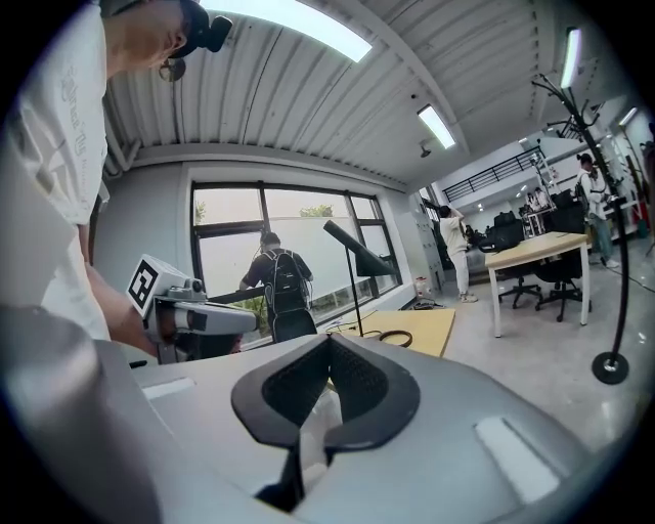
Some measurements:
Depth estimate for the surface at 465,285, please.
=> About 2.00 m from the camera.
Check: the surface at 332,247 nearer than 5 m to camera? Yes or no?
=> yes
If I'm looking through this camera, how far away is the surface at 306,218?
=> Roughly 2.40 m.
What's the depth of the surface at 332,400 in this frame?
=> It's about 1.14 m away.
distance camera the surface at 400,207
=> Looks like 3.58 m.
From the camera, how far is the surface at 214,198?
=> 1.68 m from the camera.
How far is the surface at 340,120 from me, looking through this camera?
=> The surface at 340,120 sits about 1.62 m away.
